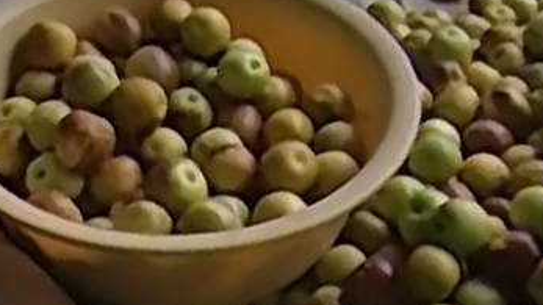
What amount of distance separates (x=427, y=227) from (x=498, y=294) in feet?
0.187

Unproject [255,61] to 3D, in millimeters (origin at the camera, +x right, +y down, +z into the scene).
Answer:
(-10, -61, 779)

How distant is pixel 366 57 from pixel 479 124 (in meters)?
0.095

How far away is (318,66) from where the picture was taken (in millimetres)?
841

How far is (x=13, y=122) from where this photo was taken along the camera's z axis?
768 mm

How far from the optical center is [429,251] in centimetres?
69.8

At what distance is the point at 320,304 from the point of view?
71.2cm

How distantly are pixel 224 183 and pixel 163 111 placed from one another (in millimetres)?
76

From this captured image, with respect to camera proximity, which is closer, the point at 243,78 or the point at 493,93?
the point at 243,78

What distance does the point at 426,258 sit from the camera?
69.7 cm

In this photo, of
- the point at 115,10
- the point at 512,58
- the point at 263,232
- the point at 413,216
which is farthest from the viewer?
the point at 512,58

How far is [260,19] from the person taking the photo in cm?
85.3

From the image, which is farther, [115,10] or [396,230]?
[115,10]

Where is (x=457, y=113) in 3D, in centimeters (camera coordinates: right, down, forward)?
(13.6, -2.9, 85.7)

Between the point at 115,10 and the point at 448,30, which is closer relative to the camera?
the point at 115,10

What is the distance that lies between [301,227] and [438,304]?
100mm

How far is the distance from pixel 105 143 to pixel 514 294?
10.39 inches

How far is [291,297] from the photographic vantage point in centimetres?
73.6

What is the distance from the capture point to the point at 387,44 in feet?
2.548

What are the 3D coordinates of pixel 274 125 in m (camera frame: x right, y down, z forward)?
(0.002, -0.018, 0.778)

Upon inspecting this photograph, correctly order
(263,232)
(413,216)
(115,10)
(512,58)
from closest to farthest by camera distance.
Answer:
(263,232) → (413,216) → (115,10) → (512,58)

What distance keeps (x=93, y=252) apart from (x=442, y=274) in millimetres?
207

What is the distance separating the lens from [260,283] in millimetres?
710
